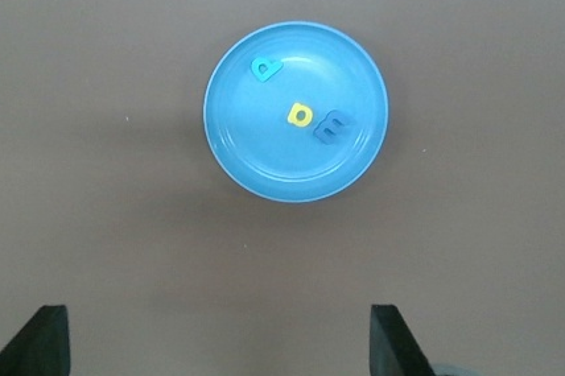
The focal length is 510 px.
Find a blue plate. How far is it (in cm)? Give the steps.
Pixel: (297, 104)
Endpoints: (214, 152), (377, 71)
Apparent size = sqrt((377 - 214)^2 + (152 - 71)^2) = 182 px
Actual size: about 19.5 cm
Depth = focal length * actual size / apparent size = 510 * 19.5 / 182 = 54.6 cm
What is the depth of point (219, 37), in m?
0.558
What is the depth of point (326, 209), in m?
0.594
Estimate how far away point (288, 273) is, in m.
0.611
